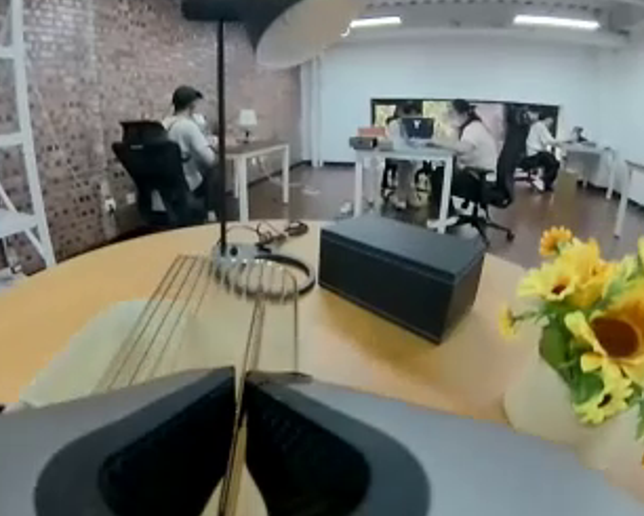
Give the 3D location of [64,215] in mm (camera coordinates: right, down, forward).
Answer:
(-2026, -290, 1972)

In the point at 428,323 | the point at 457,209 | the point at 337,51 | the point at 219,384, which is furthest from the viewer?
the point at 337,51

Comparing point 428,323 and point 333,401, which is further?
point 428,323

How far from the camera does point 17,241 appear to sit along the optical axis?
1610mm

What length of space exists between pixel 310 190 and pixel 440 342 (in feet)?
13.04

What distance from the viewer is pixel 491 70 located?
4.24m

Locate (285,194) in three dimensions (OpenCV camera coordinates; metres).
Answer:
(-0.442, -0.780, 3.876)

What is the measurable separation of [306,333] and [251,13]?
1.389ft

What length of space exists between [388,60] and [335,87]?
993 millimetres

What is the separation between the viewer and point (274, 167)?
501.6 cm

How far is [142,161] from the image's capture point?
5.809 feet

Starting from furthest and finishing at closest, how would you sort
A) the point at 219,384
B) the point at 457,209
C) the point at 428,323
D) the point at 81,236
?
the point at 457,209 → the point at 81,236 → the point at 428,323 → the point at 219,384

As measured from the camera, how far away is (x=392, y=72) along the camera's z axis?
185.32 inches

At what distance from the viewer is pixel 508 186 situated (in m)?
2.71

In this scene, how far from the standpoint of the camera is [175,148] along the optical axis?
69.29 inches

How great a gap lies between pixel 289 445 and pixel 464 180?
10.137ft

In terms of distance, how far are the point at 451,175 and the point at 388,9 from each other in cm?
348.5

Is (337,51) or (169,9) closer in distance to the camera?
(169,9)

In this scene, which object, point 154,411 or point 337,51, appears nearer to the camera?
point 154,411

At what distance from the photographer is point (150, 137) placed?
5.500 ft

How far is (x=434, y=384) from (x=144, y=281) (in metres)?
0.44

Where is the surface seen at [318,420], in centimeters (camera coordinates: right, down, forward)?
(0.0, 4.1, 7.9)

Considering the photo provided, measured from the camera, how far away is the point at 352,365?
355mm
